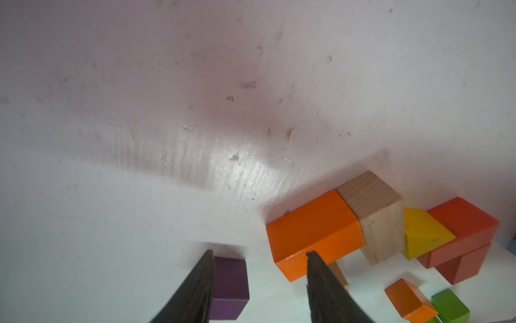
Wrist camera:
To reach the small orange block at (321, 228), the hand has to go right.
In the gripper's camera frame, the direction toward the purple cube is down.
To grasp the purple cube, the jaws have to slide left.
